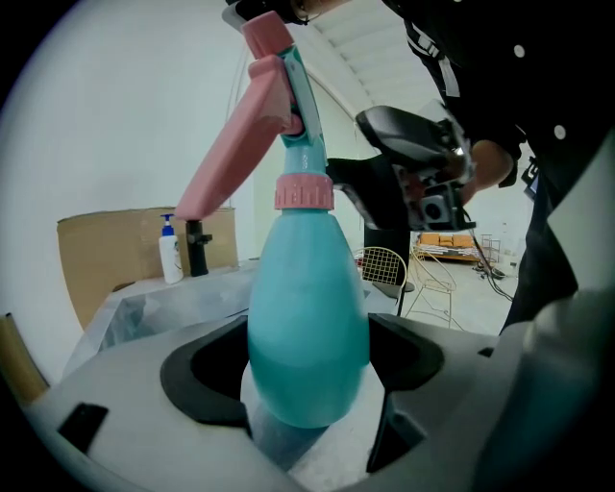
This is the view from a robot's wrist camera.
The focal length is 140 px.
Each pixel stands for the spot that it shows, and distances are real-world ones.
- Give me the direct distance from pixel <305, 151> to pixel <184, 282>.
- The distance is about 42.9 cm.
- How far off is pixel <260, 217> from whoever took this picture?
- It's roughly 84.0 cm from the lens.
- I want to know how far pixel <253, 220> is from the camera.
- I'd say 61.6 cm.
- what depth is pixel <305, 151> at
- The depth is 7.3 cm.
- Does pixel <222, 299> appear closer to the camera than pixel <184, 282> in this picture?
- no
- Pixel <237, 267> — depth?
- Roughly 47.6 cm from the viewpoint.
- What is the Euclidean distance between pixel <222, 299> and pixel <237, 267>?
- The distance is about 12.7 cm.
- From pixel <260, 217>, how far is pixel <240, 254>?
- My estimate is 32.6 cm.
